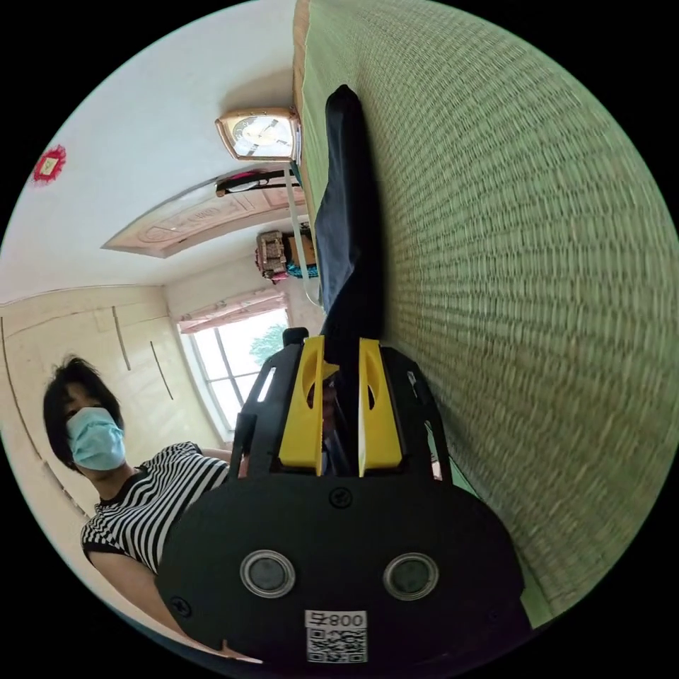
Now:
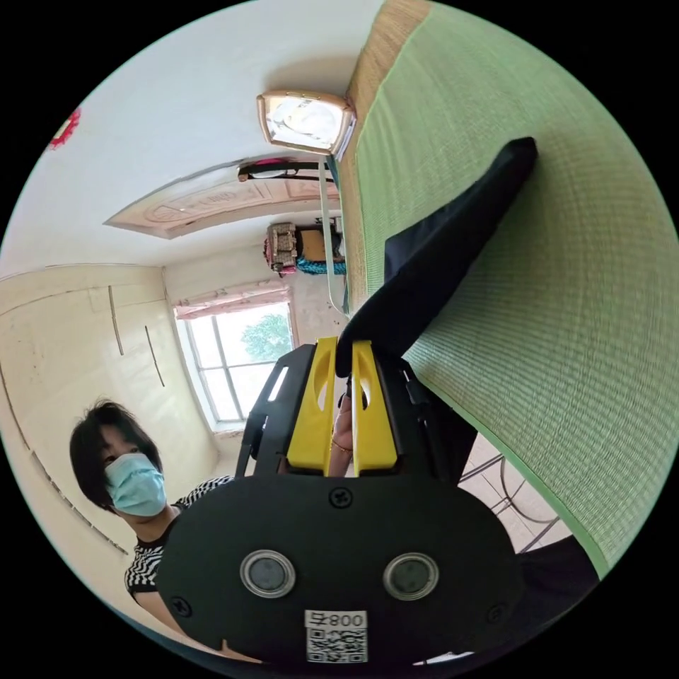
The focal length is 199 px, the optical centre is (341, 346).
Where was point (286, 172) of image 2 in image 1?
[258, 183]
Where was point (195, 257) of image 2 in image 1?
[193, 273]
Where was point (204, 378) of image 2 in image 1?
[212, 389]
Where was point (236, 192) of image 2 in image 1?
[219, 207]
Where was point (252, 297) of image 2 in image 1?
[250, 306]
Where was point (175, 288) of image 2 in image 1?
[176, 304]
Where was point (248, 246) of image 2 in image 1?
[241, 257]
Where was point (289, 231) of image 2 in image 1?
[276, 239]
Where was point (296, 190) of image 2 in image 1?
[276, 199]
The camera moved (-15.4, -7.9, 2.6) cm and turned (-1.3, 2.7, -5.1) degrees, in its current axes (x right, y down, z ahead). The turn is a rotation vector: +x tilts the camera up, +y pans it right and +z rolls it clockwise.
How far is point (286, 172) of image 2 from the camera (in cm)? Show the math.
Same point in image 1: (258, 183)
Lens distortion: too large to triangulate
Estimated depth: about 88.5 cm
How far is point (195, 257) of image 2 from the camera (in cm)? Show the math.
Same point in image 1: (193, 273)
Lens distortion: too large to triangulate
Estimated depth: about 250.4 cm
